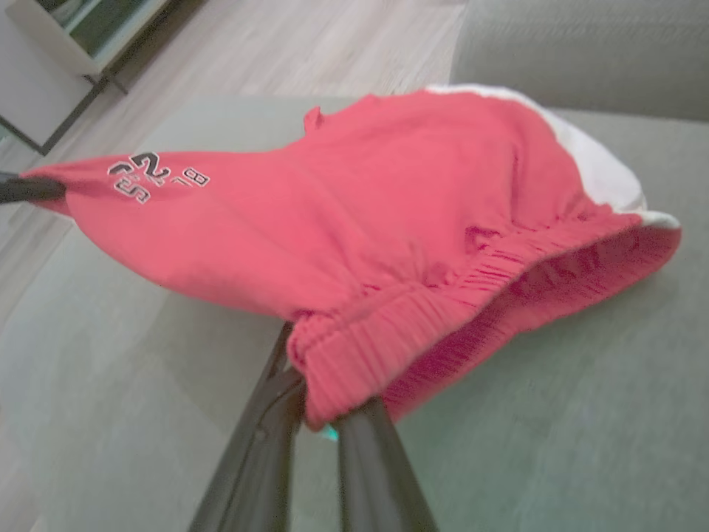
Which object, the surface at (107, 54) or the surface at (223, 414), has more distance to the camera? Answer in JSON.
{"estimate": "surface at (107, 54)"}
From the viewpoint of this shot, is the surface at (174, 375) under 50 cm away? Answer in JSON.
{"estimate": true}
Is the surface at (73, 43) or is the surface at (556, 386) the farther one from the camera? Answer in JSON.
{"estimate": "surface at (73, 43)"}
how far apart the surface at (302, 42) and the surface at (107, 54)
In cm, please. Answer in JSON.
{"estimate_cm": 109}
